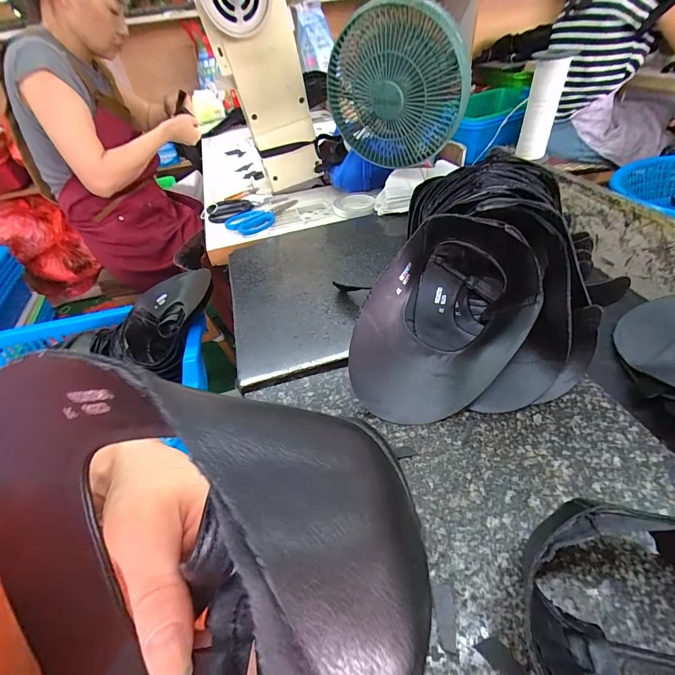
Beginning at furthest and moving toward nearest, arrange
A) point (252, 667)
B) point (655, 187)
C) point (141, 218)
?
point (655, 187) → point (141, 218) → point (252, 667)

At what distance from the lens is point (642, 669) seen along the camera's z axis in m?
0.202

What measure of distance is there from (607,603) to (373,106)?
0.711m

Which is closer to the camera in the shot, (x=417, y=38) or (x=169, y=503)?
(x=169, y=503)

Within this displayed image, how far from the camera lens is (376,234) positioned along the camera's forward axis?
64.7 cm

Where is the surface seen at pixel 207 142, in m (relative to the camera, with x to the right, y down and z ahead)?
(-0.549, -0.826, 1.465)

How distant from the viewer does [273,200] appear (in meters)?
0.871

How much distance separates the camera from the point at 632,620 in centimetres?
22.1

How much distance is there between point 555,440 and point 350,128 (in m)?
0.675

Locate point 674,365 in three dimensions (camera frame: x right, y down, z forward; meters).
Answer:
(0.347, 0.029, 0.357)

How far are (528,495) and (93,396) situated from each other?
0.308m

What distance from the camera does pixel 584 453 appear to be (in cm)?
30.3

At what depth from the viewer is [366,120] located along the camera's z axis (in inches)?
26.86

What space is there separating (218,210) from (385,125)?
1.429 ft

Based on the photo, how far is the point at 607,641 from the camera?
212 mm

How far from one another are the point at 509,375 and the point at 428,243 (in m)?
0.173

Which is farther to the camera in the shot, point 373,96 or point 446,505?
point 373,96

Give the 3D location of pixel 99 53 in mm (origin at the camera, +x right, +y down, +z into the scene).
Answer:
(-694, -830, 1012)

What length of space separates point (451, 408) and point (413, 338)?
0.261ft

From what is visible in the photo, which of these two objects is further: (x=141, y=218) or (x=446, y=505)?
(x=141, y=218)

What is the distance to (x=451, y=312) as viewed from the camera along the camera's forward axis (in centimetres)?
41.0

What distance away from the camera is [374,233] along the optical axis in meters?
0.645

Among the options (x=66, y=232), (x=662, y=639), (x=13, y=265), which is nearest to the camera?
(x=662, y=639)
